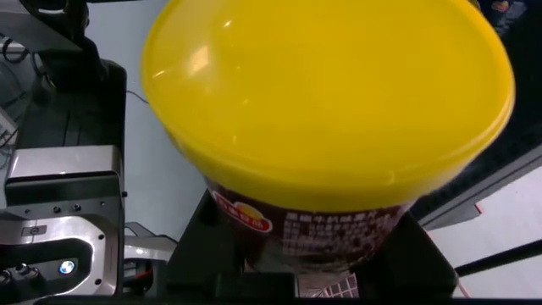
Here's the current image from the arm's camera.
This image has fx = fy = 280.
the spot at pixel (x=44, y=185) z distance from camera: 0.390 m
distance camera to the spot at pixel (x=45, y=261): 0.359 m
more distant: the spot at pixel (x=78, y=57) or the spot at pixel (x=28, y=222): the spot at pixel (x=78, y=57)
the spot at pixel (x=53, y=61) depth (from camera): 0.435 m
